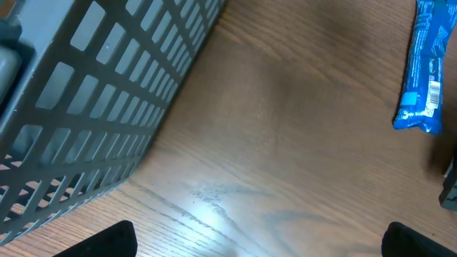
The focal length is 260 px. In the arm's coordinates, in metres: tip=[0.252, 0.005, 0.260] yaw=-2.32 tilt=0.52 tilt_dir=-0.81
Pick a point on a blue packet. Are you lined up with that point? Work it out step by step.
Blue packet: pixel (428, 68)
Where the gripper would land: (250, 180)
Gap right in the picture ≈ 0.238 m
Gap up in the picture ≈ 0.153 m
Picture right, in the arm's axes = (cos(yaw), sin(yaw)) = (cos(-2.32), sin(-2.32)) = (-0.681, -0.732)
Picture up, in the arm's axes = (-sin(yaw), cos(yaw)) = (0.732, -0.681)
Move = gap right * picture right + gap up * picture up = 0.238 * (-0.681, -0.732) + 0.153 * (0.732, -0.681) = (-0.050, -0.278) m
Goal = tip + move = (0.252, 0.005) + (-0.050, -0.278) = (0.202, -0.273) m
Length of the move = sqrt((-0.050)^2 + (-0.278)^2) = 0.282 m
Lined up (within 0.02 m)? 0.282 >= 0.02, so no
